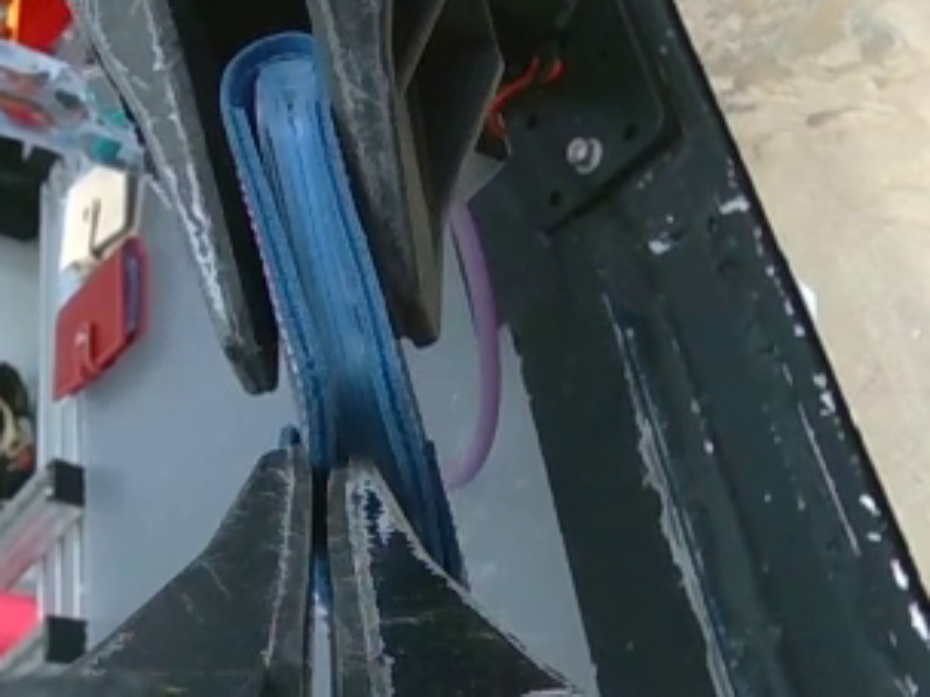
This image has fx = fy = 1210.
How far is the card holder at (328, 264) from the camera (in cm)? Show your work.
True size ≈ 1.4 cm
Opposite edges: (280, 330), (383, 300)
Size in pixels = √((383 - 280)² + (330 - 300)²) = 107 px
Distance = focal length · true size / size in pixels = 1210 · 1.4 / 107 = 15.8 cm
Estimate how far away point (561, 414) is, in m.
0.43
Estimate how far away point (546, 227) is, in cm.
45.9
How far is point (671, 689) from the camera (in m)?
0.36
